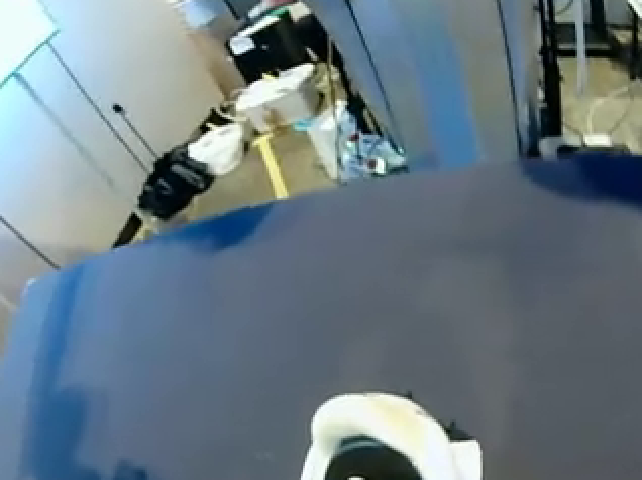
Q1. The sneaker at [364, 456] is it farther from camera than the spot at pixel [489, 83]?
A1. no

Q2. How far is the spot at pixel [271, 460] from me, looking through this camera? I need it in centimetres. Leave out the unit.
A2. 30.3

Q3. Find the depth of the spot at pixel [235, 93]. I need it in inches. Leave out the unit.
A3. 115.6

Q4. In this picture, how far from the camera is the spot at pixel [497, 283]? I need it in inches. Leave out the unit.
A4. 12.7

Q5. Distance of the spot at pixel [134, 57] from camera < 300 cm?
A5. yes

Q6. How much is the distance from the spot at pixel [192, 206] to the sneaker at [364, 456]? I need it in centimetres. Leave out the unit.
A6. 226.3

